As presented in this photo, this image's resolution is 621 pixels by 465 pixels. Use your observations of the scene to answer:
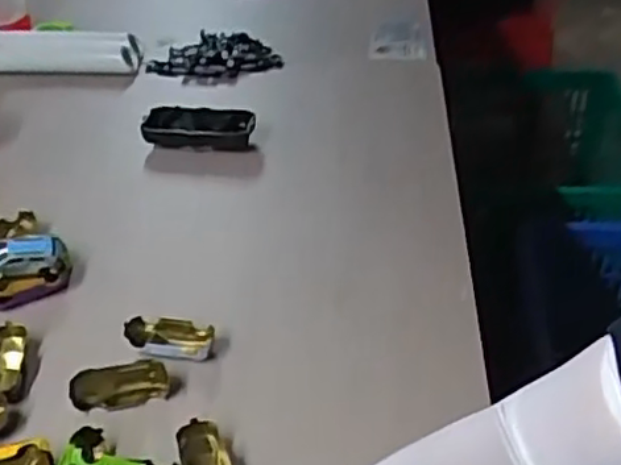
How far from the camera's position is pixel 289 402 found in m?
0.554

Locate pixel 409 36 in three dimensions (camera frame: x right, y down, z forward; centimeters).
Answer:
(10.6, -21.1, 88.2)

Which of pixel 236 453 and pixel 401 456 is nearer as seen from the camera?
pixel 401 456

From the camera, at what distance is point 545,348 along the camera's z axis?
1.259 m

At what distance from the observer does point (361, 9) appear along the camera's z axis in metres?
1.100

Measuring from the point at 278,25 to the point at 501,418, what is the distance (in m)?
0.729

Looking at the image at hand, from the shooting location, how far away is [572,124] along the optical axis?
54.83 inches

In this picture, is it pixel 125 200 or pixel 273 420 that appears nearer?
pixel 273 420

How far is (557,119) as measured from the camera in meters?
1.366

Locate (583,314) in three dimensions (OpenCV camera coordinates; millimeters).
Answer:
(402, 121, 1207)

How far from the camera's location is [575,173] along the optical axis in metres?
1.444

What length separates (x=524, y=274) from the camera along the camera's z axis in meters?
1.224

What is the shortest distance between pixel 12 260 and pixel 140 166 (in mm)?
181

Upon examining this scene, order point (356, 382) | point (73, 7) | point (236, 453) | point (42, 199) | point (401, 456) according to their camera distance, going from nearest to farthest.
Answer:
point (401, 456), point (236, 453), point (356, 382), point (42, 199), point (73, 7)

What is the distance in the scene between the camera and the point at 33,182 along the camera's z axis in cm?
74.2

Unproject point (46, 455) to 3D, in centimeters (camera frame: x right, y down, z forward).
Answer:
(-16.1, 13.6, 49.2)

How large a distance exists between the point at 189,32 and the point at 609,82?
2.465 ft

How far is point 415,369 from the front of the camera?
22.68 inches

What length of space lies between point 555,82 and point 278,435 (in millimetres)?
964

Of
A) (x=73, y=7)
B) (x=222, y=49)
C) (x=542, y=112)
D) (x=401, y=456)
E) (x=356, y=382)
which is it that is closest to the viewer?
(x=401, y=456)

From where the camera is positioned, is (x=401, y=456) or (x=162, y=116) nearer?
(x=401, y=456)

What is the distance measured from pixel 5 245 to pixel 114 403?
16.8 centimetres

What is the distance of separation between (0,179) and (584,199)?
787mm
